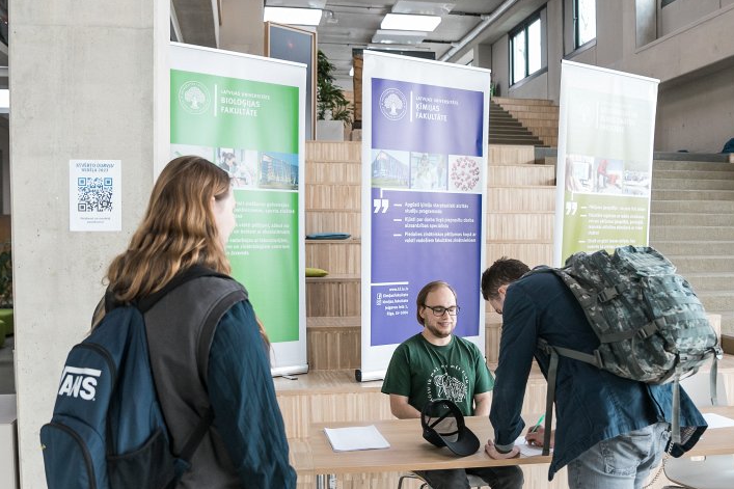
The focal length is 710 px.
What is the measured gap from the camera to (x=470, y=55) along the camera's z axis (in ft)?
59.3

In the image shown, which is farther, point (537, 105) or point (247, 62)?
point (537, 105)

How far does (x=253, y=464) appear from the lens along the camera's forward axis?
52.9 inches

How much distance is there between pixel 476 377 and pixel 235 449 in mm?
2017

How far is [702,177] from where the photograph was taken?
835cm

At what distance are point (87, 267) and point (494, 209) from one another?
4.08 m

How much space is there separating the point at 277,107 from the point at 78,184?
1.31 m

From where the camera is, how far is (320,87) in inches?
382

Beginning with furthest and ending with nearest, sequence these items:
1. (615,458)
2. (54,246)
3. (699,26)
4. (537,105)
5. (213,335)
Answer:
(537,105), (699,26), (54,246), (615,458), (213,335)

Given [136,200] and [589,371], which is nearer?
[589,371]

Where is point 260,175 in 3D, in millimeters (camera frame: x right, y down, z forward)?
(-572, -365, 3791)

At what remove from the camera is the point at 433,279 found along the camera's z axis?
4.09 metres

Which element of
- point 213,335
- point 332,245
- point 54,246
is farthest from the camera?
point 332,245

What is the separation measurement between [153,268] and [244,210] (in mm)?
2386

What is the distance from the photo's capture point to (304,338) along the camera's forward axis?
4.00 meters

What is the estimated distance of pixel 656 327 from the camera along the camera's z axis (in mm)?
1883

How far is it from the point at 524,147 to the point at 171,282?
6.75 m

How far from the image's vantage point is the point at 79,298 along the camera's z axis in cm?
282

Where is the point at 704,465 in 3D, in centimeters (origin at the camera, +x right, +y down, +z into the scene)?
(149, 98, 307)

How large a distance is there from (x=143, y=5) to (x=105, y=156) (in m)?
0.62

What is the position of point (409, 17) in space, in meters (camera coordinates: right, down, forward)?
(0.87, -4.64, 14.64)

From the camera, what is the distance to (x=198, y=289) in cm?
137

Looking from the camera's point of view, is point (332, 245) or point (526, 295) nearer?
point (526, 295)
